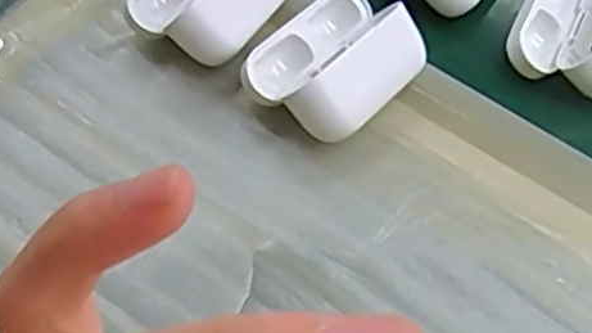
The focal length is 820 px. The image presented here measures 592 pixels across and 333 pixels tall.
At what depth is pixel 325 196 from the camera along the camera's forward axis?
0.301 metres

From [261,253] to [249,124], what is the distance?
63mm

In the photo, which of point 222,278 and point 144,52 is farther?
point 144,52

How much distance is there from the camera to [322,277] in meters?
0.282

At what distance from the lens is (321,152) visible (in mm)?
315

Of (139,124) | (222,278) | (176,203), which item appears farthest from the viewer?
(139,124)

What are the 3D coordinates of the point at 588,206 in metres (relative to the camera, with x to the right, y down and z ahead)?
(0.109, 0.015, 0.304)

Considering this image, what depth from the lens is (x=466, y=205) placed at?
30.0 cm

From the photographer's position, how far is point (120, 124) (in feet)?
1.055

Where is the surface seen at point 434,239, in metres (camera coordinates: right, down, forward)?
(0.049, 0.026, 0.291)

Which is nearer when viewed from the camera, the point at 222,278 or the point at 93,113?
the point at 222,278

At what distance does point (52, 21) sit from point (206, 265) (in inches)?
5.24

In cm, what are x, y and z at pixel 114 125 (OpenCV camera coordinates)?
(-6.9, -1.6, 32.1)

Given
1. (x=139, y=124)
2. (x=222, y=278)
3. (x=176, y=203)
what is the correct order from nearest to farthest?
(x=176, y=203)
(x=222, y=278)
(x=139, y=124)

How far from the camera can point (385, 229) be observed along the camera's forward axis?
0.958 feet

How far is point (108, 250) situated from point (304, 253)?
6.86 inches

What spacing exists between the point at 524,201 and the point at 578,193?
23 millimetres

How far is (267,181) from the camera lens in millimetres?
305

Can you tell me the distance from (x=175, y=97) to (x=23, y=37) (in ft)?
0.214

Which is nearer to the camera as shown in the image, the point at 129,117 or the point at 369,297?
the point at 369,297

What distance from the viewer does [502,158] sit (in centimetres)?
31.6

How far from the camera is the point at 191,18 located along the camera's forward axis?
31.7cm

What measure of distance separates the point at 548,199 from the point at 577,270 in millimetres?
30
